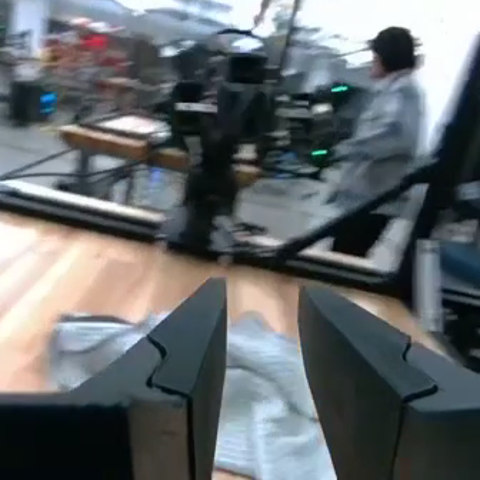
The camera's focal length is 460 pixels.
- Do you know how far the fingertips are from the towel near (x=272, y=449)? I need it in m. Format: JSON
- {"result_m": 0.354}
